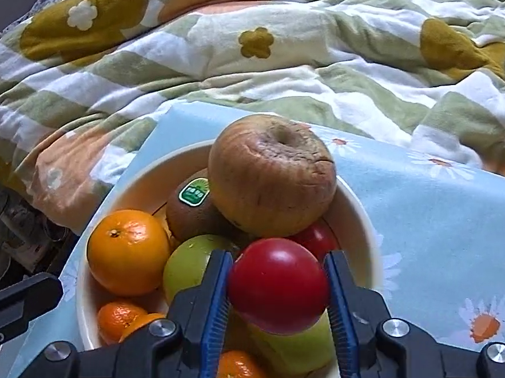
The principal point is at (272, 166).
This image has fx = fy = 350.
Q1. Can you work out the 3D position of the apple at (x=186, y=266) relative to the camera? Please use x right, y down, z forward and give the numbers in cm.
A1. [-4.8, 5.1, 18.3]

